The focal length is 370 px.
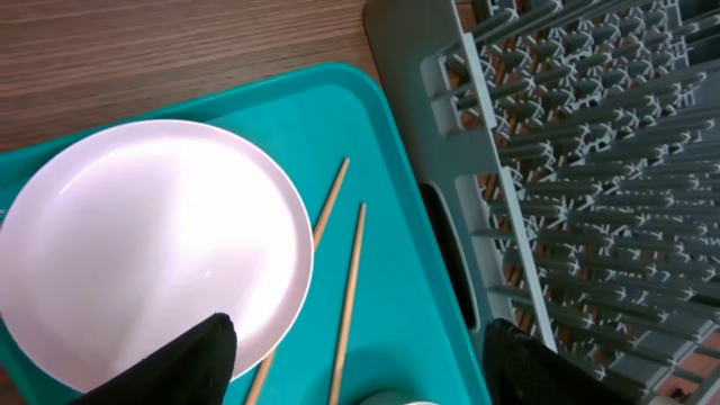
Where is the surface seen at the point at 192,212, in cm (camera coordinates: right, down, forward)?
(-12.1, 0.6, 26.1)

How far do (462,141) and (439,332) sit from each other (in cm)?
19.1

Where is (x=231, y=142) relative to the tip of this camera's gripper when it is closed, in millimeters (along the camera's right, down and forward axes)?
(-92, -78, 164)

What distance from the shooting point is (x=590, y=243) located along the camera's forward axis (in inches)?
16.63

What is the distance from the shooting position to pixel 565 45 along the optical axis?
1.354 feet

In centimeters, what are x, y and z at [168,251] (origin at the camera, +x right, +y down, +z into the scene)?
(-13.6, 3.3, 25.5)

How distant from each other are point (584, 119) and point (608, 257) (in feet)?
0.55

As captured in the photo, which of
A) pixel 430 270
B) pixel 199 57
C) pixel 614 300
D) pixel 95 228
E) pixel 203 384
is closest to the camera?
pixel 203 384

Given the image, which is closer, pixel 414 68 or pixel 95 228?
pixel 95 228

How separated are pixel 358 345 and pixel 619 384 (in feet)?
1.10

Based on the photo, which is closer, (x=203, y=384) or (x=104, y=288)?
(x=203, y=384)

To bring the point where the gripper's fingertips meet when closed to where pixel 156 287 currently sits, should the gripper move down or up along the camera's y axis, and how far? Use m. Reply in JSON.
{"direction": "down", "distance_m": 0.024}

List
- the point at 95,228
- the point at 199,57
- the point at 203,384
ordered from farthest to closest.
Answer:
1. the point at 199,57
2. the point at 95,228
3. the point at 203,384

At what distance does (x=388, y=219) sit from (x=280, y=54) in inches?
6.54

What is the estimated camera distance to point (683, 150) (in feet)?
1.62

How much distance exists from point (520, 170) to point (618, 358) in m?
0.28

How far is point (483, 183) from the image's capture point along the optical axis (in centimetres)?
28.4

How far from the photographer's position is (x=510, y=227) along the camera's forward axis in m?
0.28

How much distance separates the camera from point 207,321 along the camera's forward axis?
0.09 meters

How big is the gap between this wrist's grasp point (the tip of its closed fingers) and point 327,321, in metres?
0.22

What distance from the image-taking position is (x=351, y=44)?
1.048 ft

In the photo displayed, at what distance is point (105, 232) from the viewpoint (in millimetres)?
239

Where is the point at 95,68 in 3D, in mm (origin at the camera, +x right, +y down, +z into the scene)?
(-178, -91, 241)

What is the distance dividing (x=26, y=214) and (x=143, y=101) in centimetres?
9.8

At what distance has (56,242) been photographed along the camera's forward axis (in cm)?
22.6

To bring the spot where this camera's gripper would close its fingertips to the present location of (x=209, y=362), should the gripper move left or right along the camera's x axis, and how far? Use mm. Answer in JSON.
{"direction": "left", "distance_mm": 33}
